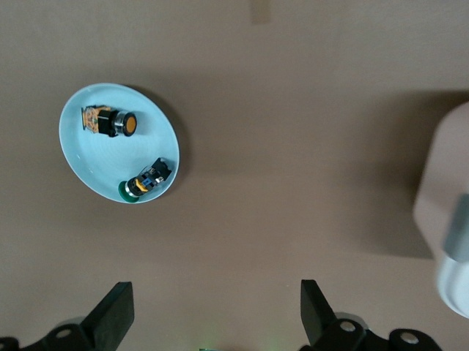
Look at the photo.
Query: How much reach is still needed along the approach axis to get level with the pale blue dish at column 81, row 153? Reply in plain English.
Result: Projected onto the approach axis, the distance from the fingertips to the pale blue dish at column 81, row 153 comes to 11 inches.
Query: You're looking through the wrist camera. How would you move to aim straight at the orange switch at column 111, row 122? Reply in plain English.
Result: Aiming the tool tip at the orange switch at column 111, row 122 without moving forward requires 6 inches to the left and 5 inches up.
Query: how far forward along the tool axis is the orange switch at column 111, row 122 relative to the finger tips
Reply in plain English.
Result: In the gripper's forward direction, the gap from the tips to the orange switch at column 111, row 122 measures 9 inches.
Query: In the image seen by the wrist camera, must the arm shift upward or downward to aim at the pale blue dish at column 81, row 153? Reply in plain English.
Result: In image space, the end effector points at the pale blue dish at column 81, row 153 after moving up.
Query: Which side of the fingers is the pale blue dish at column 81, row 153 on, and how far over? Reply in plain English.
Result: Relative to the jaws, the side-to-side position of the pale blue dish at column 81, row 153 is 9 inches to the left.
